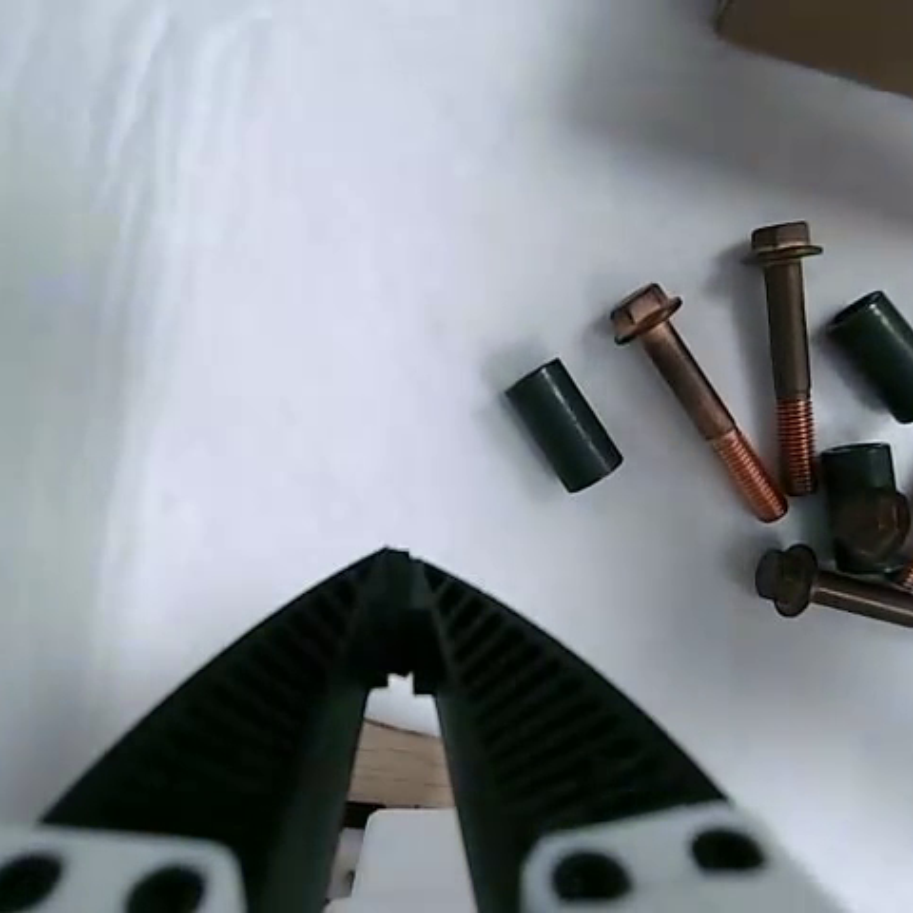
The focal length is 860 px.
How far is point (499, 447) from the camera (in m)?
0.243
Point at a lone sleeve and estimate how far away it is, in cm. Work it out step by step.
Pixel: (563, 425)
Edge pixels: (528, 373), (600, 480)
Apparent size = √((600 - 528)² + (480 - 373)²) = 129 px
Real size ≈ 3.4 cm
Depth = focal length × real size / apparent size = 860 × 3.4 / 129 = 22.7 cm
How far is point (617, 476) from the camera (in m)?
0.243
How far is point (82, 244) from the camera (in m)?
0.239
